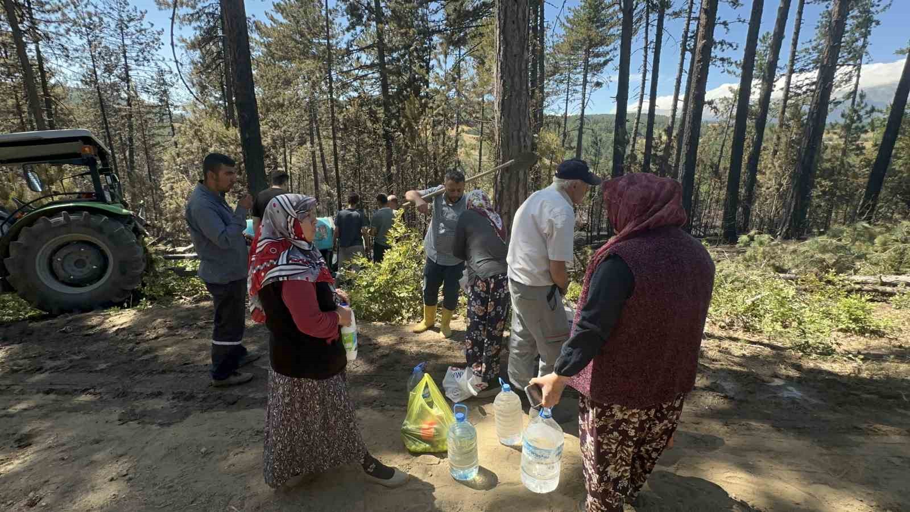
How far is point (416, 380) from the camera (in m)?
3.38
